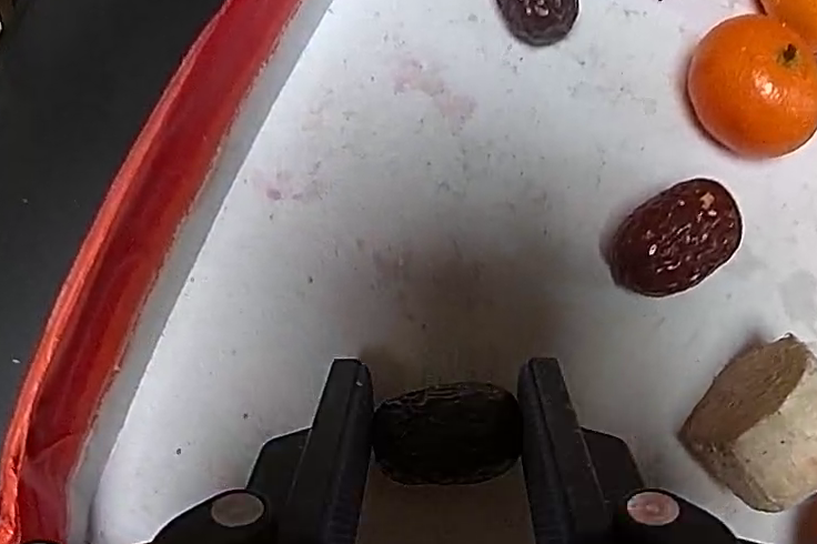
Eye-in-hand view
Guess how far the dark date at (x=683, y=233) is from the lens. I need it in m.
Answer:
roughly 0.131 metres
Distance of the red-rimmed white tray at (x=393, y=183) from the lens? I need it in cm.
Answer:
roughly 14.6 centimetres
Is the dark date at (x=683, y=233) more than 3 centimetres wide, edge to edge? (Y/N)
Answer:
N
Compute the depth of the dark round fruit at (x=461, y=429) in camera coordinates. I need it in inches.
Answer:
roughly 4.5 inches
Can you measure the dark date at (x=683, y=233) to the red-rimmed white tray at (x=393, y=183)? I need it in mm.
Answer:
roughly 61 millimetres
